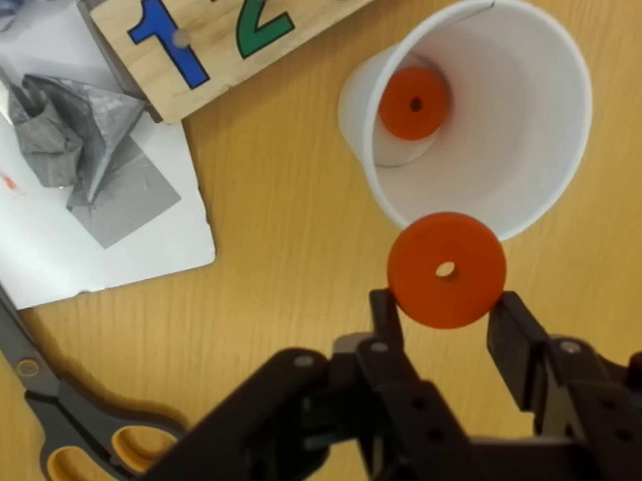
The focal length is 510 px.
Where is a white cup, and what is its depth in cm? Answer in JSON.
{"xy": [517, 132], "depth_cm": 21.7}
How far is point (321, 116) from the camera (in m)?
0.270
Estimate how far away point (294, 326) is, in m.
0.313
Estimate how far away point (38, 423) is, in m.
0.293
